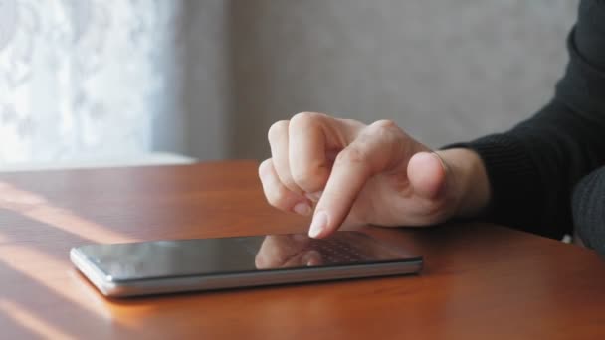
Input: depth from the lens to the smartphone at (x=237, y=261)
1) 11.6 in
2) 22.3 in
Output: 2) 22.3 in
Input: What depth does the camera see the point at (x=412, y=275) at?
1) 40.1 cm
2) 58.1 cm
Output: 2) 58.1 cm
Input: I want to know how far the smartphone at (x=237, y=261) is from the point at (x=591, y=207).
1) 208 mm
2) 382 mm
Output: 1) 208 mm
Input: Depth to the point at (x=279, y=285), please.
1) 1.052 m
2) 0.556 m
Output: 2) 0.556 m
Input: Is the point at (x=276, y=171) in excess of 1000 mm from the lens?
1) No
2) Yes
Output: 1) No
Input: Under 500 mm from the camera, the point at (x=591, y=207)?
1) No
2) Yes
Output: 1) No
